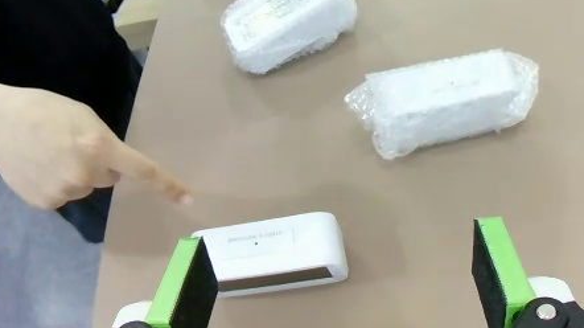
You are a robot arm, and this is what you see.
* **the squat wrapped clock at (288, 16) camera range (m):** 0.533
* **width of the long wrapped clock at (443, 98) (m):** 0.083
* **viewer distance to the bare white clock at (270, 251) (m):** 0.386
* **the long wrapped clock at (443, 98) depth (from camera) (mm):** 432
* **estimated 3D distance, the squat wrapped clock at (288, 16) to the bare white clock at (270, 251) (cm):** 26.7
